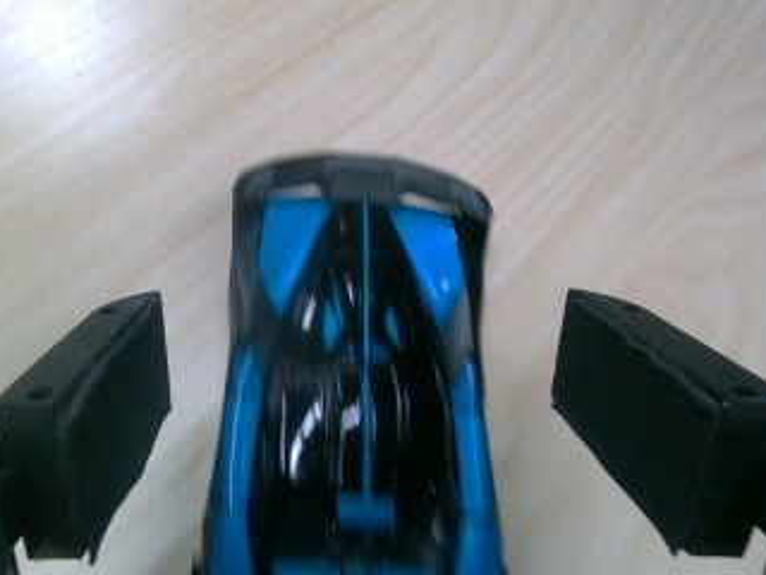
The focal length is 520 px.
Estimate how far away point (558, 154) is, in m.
0.194
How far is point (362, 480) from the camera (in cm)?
11.0
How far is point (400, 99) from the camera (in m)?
0.198
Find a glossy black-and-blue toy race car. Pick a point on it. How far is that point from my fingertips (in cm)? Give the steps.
Where the fingertips would meet: at (358, 317), depth ≈ 11.2 cm
Glossy black-and-blue toy race car: at (350, 492), depth ≈ 10.9 cm
Ahead = object depth − fingertip depth = 10.9 − 11.2 = -0.3 cm
Right of the fingertips ≈ -0.2 cm
Down from the fingertips ≈ 3.7 cm
Distance = √(ahead² + right² + down²) = √((-0.3)² + (-0.2)² + 3.7²) = 3.7 cm
